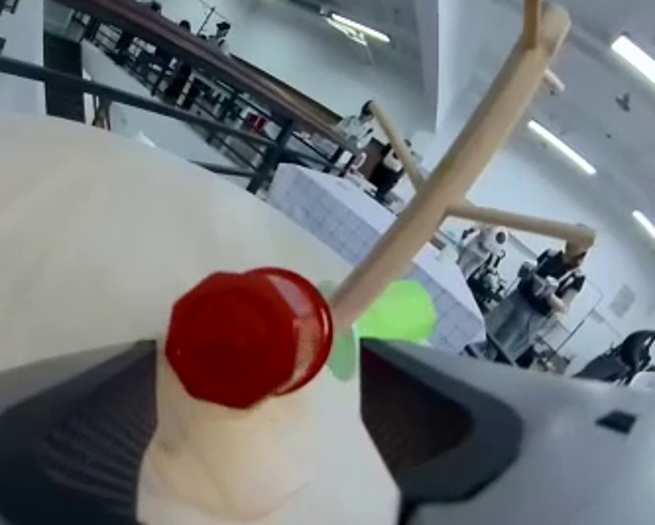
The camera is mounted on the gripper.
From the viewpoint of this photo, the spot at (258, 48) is 15.4 feet away.
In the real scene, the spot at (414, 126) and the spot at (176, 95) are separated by 13.1 feet, point to point.
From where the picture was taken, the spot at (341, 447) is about 0.9 feet away.
